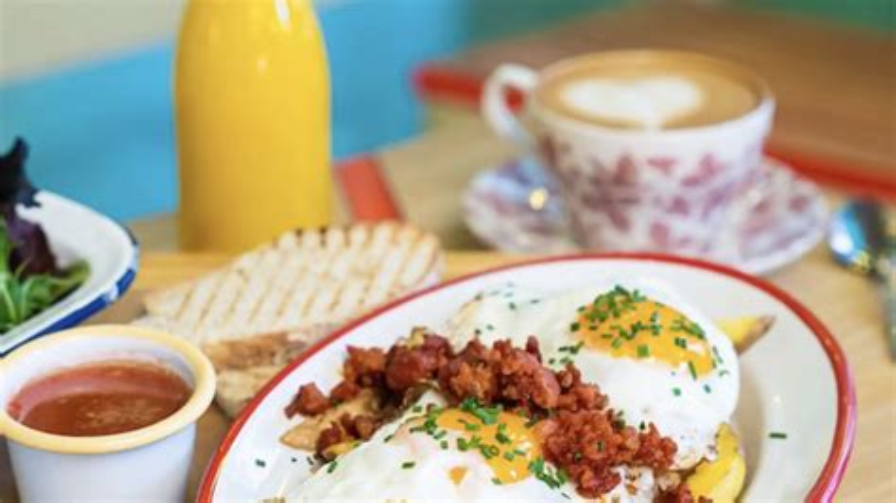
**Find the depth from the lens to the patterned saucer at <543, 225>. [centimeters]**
The estimated depth of the patterned saucer at <543, 225> from the camera is 84.4cm.

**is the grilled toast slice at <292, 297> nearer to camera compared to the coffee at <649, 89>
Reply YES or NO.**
YES.

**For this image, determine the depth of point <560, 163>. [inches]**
Along the camera's viewing axis, point <560, 163> is 31.5in out.

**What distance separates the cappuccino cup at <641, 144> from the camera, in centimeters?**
The depth of the cappuccino cup at <641, 144> is 77.4cm.

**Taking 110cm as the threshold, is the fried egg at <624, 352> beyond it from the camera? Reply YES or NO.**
NO.

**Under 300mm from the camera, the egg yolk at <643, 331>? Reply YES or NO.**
NO.

